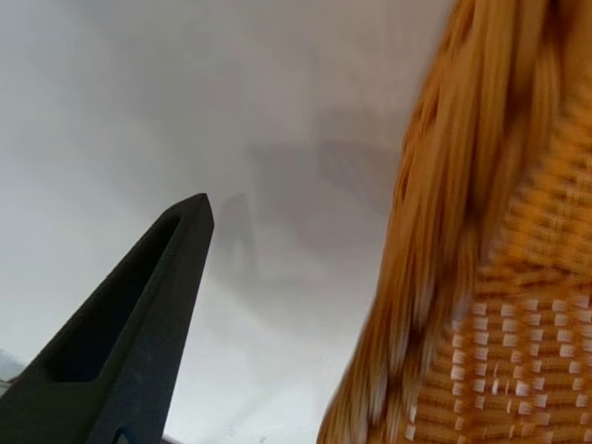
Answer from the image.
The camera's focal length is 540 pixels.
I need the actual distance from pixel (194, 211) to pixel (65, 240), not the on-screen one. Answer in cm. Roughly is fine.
8
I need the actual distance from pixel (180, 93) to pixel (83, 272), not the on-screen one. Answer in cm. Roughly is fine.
7
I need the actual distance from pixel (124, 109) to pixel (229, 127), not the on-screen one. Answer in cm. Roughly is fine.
3
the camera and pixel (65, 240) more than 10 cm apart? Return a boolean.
True
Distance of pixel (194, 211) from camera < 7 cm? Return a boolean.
False
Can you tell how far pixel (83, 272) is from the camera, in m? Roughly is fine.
0.19
